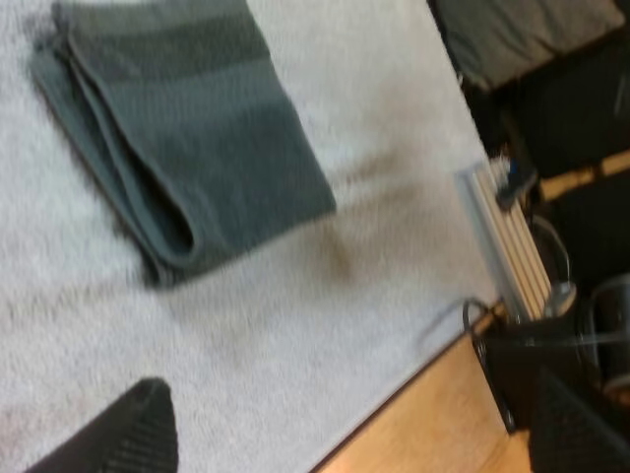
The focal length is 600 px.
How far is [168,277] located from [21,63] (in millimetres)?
129

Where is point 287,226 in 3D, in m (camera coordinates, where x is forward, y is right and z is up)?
(0.399, -0.027, 0.014)

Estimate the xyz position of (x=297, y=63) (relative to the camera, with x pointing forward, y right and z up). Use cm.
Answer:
(46.5, -2.3, 14.2)

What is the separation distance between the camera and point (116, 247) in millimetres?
309

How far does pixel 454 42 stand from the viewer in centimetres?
119.9

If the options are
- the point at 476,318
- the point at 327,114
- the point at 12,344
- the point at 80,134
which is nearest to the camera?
the point at 12,344

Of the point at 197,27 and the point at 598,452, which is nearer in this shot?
the point at 598,452

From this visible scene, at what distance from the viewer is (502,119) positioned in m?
1.289

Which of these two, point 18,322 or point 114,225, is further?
point 114,225

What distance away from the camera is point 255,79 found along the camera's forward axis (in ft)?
1.360

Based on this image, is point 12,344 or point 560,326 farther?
point 560,326

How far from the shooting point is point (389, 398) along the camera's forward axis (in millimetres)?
433

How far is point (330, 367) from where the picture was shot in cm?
39.9

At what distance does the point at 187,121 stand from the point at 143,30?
0.060 m

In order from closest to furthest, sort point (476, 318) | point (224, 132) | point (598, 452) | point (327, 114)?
1. point (598, 452)
2. point (224, 132)
3. point (327, 114)
4. point (476, 318)

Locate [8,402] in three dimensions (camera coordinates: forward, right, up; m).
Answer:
(0.252, -0.134, -0.065)

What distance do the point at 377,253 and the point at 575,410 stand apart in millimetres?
388

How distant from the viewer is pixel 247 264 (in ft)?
1.217

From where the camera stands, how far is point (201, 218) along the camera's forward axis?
0.350 metres

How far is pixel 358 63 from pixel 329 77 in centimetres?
5.3

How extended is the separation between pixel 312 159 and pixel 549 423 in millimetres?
351

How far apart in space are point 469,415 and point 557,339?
9.6 centimetres

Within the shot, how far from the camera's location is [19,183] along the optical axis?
0.924ft
